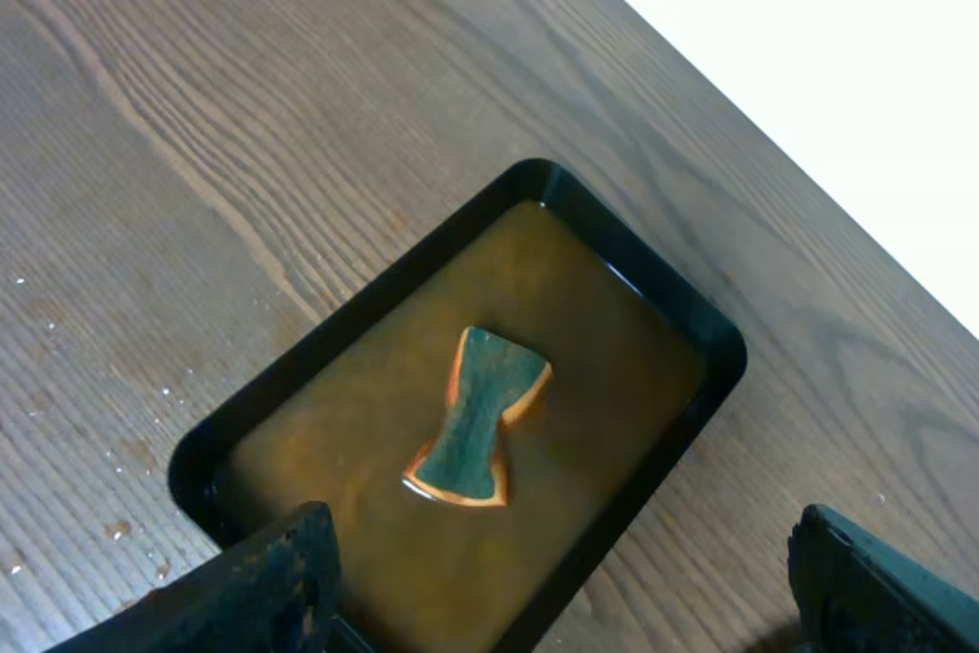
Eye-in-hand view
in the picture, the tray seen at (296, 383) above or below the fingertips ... above
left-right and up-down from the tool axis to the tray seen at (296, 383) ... left: 6 inches, then down: 4 inches
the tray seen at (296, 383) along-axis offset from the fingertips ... 8 inches
